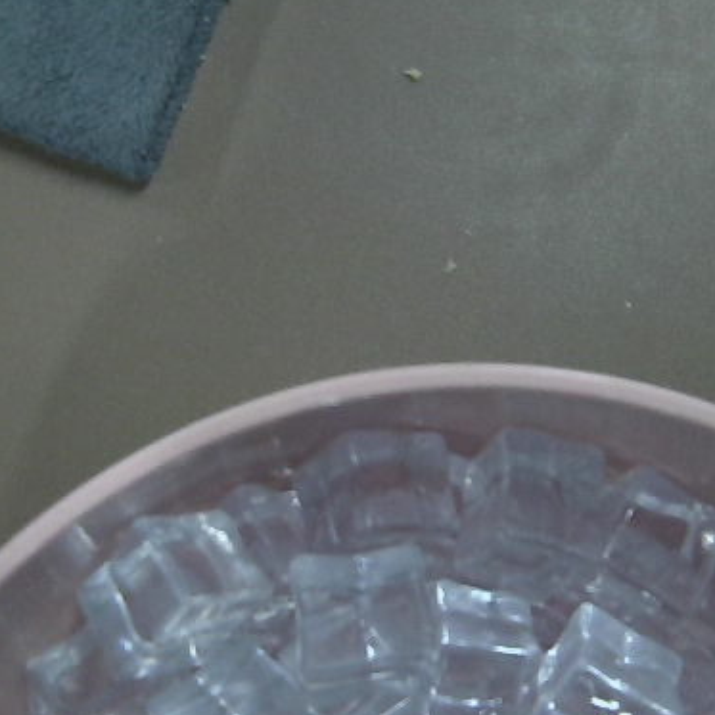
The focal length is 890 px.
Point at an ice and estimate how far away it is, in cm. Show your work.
Position in the image: (363, 602)
Edge pixels: (297, 621), (433, 608)
Size in pixels = √((433 − 297)² + (621 − 608)²) = 137 px
Real size ≈ 2.5 cm
Depth = focal length × real size ÷ size in pixels = 890 × 2.5 ÷ 137 = 16.2 cm
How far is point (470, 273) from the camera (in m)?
0.225
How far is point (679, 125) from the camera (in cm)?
22.8
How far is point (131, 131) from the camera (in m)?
0.214
